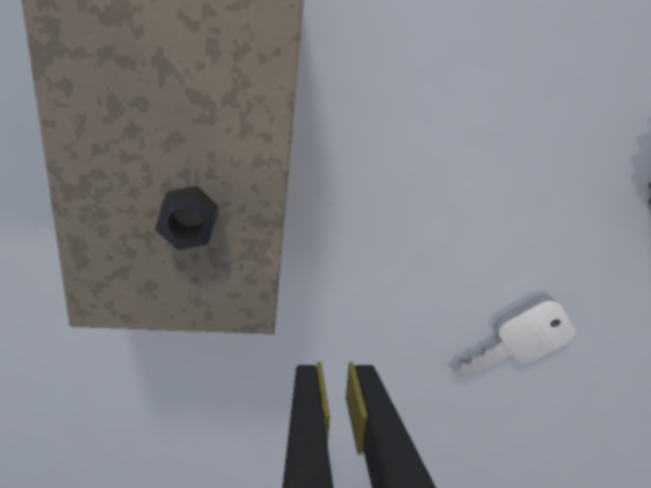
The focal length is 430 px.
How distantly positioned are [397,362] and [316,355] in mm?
33

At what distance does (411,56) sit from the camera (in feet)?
0.41

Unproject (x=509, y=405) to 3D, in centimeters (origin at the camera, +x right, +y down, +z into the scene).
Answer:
(7.6, 6.7, 20.5)

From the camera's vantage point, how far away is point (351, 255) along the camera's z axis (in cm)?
15.6

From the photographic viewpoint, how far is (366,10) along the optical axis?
0.379 feet

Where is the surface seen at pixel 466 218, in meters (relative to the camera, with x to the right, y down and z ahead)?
(0.047, -0.010, 0.155)

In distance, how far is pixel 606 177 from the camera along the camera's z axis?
154mm

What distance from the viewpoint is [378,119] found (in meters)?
0.13

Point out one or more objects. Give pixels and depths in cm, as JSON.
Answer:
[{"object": "box", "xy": [162, 117], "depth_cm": 8.8}, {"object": "key", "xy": [522, 335], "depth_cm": 18.0}, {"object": "nut", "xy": [180, 230], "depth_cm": 9.9}]

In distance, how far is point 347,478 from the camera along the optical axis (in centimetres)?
21.7

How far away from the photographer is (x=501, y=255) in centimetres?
16.5

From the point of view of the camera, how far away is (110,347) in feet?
0.53
